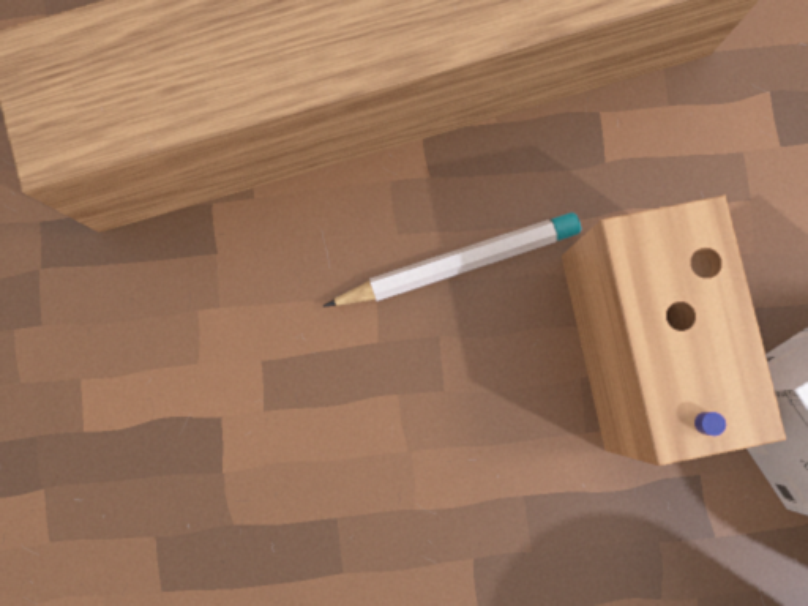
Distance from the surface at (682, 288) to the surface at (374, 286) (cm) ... 11.4cm
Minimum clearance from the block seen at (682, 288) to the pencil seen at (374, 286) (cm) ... 0.5cm
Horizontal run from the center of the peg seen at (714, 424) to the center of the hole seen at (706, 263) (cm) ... 4.9cm
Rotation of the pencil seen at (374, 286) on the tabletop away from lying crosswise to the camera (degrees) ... 18°
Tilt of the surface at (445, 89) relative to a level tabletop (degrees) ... 90°
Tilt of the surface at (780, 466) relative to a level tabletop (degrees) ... 90°
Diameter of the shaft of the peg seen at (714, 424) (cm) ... 0.7cm
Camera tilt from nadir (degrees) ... 6°
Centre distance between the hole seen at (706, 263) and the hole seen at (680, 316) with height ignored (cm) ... 1.9cm
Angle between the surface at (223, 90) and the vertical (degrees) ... 90°
